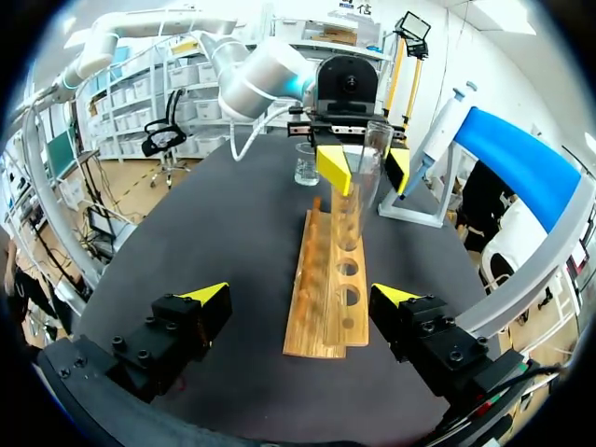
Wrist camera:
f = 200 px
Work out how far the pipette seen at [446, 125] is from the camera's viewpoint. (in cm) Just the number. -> 19.1
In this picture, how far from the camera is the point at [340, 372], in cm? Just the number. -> 16.7
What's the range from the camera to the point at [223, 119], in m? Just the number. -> 1.701
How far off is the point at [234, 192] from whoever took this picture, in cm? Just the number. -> 40.1
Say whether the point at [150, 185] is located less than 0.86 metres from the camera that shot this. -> no
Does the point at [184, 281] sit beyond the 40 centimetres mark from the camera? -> no
